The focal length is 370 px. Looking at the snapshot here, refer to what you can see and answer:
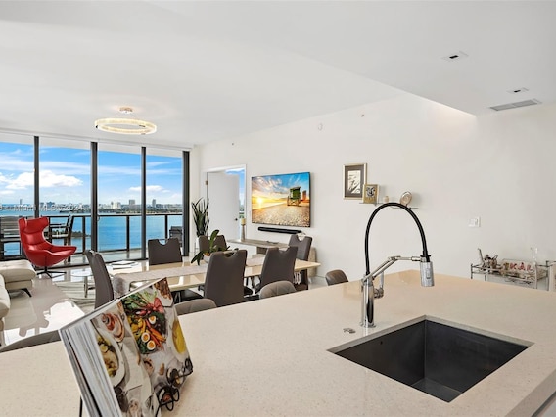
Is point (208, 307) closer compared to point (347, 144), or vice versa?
point (208, 307)

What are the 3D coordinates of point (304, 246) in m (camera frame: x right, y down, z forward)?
(0.35, 0.49, 4.83)

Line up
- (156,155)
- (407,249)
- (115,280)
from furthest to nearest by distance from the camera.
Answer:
(156,155) → (407,249) → (115,280)

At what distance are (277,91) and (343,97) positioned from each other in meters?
0.91

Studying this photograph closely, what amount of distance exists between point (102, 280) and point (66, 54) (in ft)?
7.26

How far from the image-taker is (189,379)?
1.00m

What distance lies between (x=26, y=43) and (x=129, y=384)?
3723 millimetres

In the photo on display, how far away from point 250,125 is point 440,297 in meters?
5.40

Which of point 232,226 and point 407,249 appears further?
point 232,226

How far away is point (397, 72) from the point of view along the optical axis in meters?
2.82

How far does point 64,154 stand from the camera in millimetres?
7639

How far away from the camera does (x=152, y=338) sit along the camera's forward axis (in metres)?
0.85

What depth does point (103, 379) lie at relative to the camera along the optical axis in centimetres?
64

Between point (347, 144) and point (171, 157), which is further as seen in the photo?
point (171, 157)

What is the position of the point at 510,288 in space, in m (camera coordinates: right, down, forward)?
(1.40, 0.48, 2.26)

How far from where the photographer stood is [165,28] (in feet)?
9.93

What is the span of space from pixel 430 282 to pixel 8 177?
8204mm

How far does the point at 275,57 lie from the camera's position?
3606 millimetres

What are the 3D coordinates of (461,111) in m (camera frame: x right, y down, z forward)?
(2.00, -1.06, 4.08)

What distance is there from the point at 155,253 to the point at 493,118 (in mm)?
4018

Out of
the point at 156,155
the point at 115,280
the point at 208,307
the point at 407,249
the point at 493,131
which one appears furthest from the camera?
the point at 156,155

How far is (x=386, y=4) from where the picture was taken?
190cm

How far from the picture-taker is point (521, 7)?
1.91m
